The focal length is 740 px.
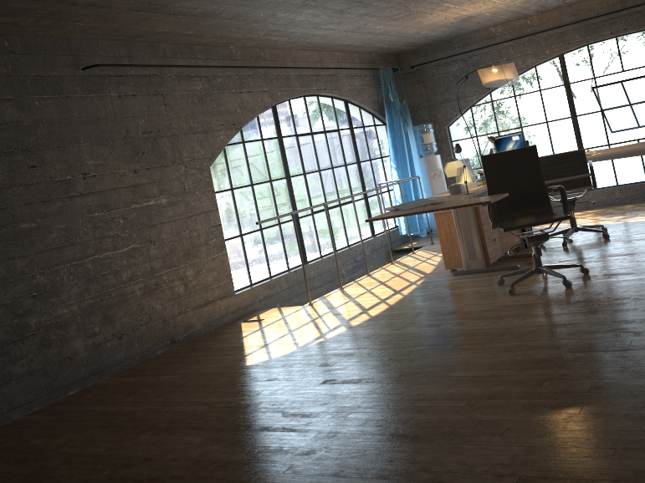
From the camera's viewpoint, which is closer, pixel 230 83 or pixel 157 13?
pixel 157 13

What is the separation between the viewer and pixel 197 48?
6.66 m

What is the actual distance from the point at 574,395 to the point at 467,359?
34.6 inches

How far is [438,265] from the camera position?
7326mm

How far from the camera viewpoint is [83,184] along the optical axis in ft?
17.9

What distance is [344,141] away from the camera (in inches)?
1517

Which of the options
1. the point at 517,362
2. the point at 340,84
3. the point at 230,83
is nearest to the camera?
the point at 517,362

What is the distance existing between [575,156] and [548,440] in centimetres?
447

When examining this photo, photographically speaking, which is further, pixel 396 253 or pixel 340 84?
pixel 396 253

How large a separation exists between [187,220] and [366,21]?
8.80ft

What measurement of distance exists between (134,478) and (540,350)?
2.10 meters

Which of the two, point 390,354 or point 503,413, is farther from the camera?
point 390,354

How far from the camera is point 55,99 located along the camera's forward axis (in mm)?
5307

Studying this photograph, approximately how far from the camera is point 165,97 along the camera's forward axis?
6.25 metres

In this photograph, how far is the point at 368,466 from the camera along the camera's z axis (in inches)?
118

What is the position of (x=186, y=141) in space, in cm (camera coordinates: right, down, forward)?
(-119, -87, 641)

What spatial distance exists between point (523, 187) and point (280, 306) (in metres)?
2.72

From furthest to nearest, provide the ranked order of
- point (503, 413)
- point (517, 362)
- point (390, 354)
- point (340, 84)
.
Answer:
point (340, 84), point (390, 354), point (517, 362), point (503, 413)

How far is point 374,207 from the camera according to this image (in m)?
36.1

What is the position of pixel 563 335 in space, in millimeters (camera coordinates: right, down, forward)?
(1324, 511, 4143)

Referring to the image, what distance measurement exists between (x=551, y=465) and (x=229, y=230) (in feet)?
115

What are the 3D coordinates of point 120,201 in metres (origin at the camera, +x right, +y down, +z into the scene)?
(-1.57, -0.31, 5.73)

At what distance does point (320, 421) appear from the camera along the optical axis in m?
3.61
